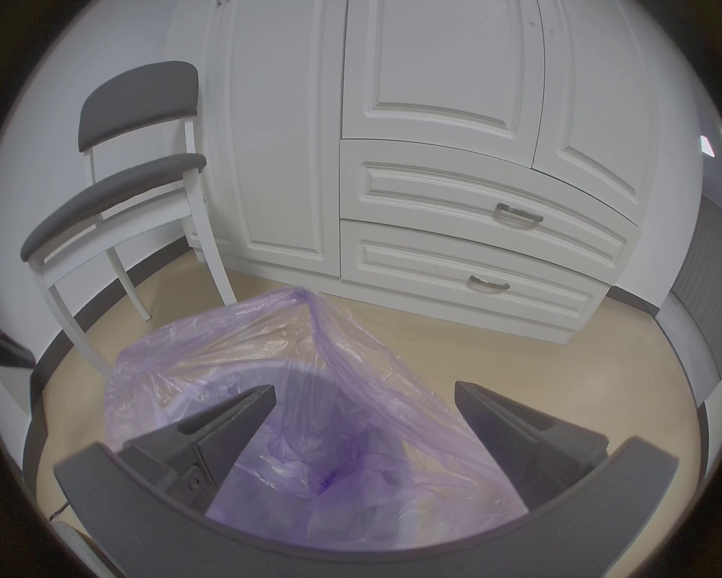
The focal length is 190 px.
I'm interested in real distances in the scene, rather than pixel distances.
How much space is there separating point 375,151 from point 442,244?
249mm

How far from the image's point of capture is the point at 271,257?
0.612 meters

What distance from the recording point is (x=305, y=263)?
584 millimetres

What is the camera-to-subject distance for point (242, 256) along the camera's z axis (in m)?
0.656

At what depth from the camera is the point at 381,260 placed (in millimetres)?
503

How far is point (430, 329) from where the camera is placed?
1.766ft

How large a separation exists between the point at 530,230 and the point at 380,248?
1.168 feet

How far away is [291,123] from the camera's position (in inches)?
13.91

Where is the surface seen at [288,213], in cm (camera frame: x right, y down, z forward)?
(-19.9, -20.8, 50.0)

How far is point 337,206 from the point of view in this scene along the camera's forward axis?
45.0 cm

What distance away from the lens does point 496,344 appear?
19.18 inches

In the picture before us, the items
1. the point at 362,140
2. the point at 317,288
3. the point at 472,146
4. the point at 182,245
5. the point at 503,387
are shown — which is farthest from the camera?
the point at 182,245

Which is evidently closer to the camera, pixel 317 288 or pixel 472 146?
pixel 472 146

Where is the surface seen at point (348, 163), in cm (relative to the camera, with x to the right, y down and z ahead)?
(-2.6, -27.3, 37.9)

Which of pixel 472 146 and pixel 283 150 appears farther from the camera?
pixel 283 150

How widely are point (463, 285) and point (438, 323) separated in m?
0.144

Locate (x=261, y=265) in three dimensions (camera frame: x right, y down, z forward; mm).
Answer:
(-364, -85, 667)

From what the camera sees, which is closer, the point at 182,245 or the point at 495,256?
the point at 495,256

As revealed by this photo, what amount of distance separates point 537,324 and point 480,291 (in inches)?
9.42

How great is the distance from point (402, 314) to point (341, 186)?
1.287ft

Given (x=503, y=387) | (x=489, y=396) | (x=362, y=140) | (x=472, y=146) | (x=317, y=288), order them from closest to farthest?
1. (x=489, y=396)
2. (x=472, y=146)
3. (x=362, y=140)
4. (x=503, y=387)
5. (x=317, y=288)

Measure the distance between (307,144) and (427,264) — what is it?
0.406m

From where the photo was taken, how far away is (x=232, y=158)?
1.436 feet
